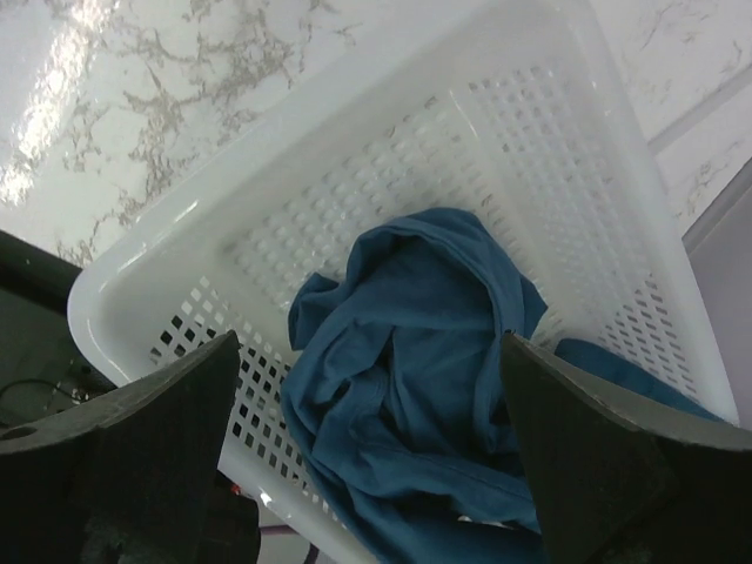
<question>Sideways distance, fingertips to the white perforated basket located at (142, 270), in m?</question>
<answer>left by 0.102 m</answer>
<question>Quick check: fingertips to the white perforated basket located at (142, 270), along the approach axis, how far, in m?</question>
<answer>0.058 m</answer>
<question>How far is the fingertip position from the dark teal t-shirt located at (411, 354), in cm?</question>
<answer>14.3 cm</answer>
